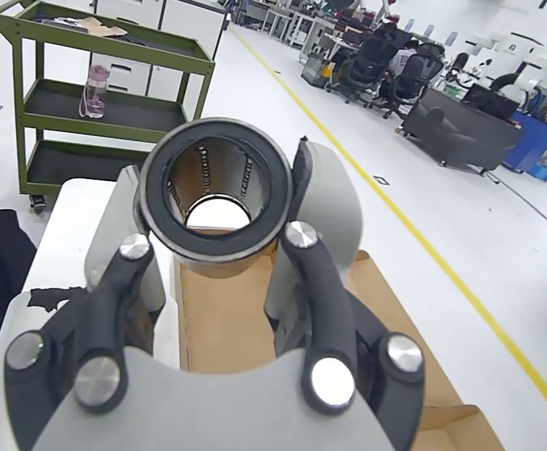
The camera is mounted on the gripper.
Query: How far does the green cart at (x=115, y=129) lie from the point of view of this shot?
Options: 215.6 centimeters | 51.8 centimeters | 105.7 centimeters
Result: 105.7 centimeters
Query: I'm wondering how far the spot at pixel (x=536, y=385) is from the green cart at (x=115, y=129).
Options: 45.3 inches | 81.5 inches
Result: 81.5 inches
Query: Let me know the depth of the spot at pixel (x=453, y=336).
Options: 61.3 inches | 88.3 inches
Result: 61.3 inches
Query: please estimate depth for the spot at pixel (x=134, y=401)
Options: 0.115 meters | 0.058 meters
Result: 0.058 meters
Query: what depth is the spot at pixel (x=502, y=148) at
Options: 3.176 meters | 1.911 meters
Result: 3.176 meters
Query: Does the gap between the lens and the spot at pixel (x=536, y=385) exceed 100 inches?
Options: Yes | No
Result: No
